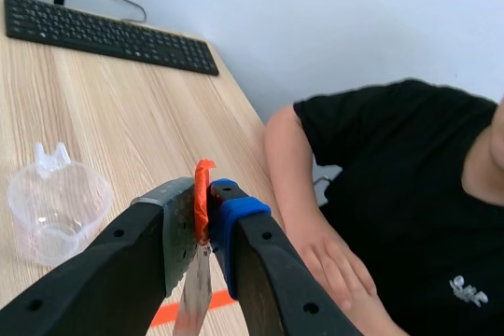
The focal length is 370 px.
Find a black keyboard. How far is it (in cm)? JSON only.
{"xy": [33, 21], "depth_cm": 63.1}
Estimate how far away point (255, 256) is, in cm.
8.4
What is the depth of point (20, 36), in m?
0.601
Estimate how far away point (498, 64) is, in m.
0.731
